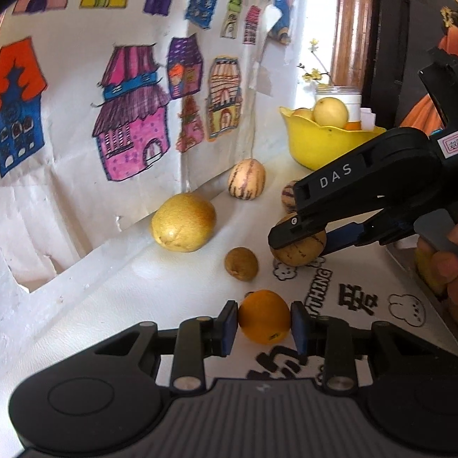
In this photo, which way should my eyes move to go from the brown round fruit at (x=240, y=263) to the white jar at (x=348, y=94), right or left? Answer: right
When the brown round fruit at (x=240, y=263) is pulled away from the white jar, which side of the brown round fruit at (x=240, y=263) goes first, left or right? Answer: left
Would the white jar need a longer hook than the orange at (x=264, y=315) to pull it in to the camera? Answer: yes
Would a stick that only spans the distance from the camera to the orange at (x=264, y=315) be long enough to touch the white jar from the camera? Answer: no
